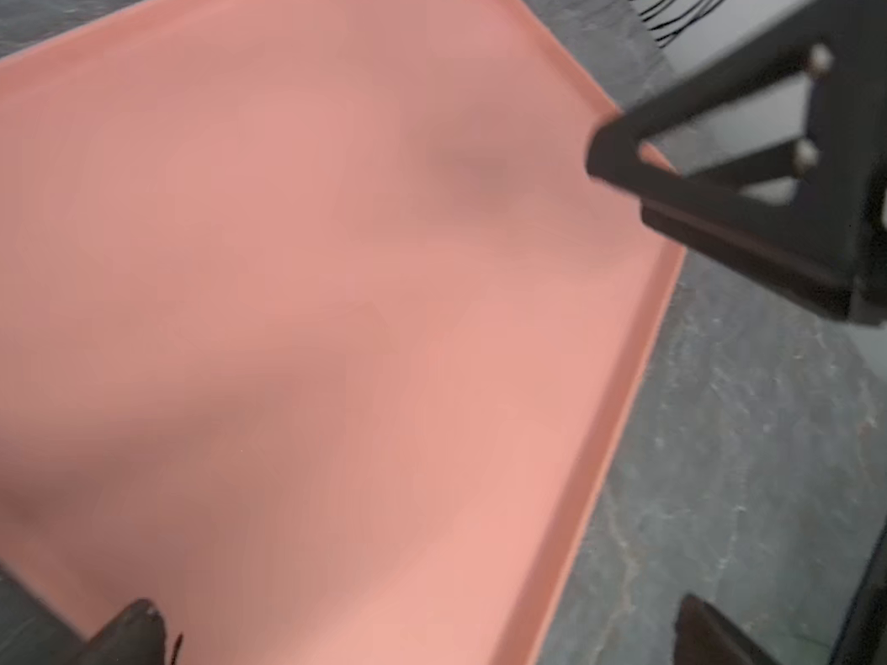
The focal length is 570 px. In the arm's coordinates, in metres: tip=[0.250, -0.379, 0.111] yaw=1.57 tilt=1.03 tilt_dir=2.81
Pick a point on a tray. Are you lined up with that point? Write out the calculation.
Tray: pixel (221, 288)
Going straight down, the gripper lands at: (254, 627)
Gap right in the image ≈ -0.026 m
Gap up in the image ≈ 0.105 m
Image right, in the arm's axes = (cos(yaw), sin(yaw)) = (cos(1.57), sin(1.57)) = (0.001, 1.000)
Image up, in the arm's axes = (-sin(yaw), cos(yaw)) = (-1.000, 0.001)
Move = gap right × image right + gap up × image up = -0.026 × (0.001, 1.000) + 0.105 × (-1.000, 0.001) = (-0.105, -0.026) m
Target = tip + move = (0.250, -0.379) + (-0.105, -0.026) = (0.145, -0.405) m
Distance to move = √((-0.105)² + (-0.026)²) = 0.108 m
Lined up (within 0.02 m)? 0.108 ≥ 0.02, so no
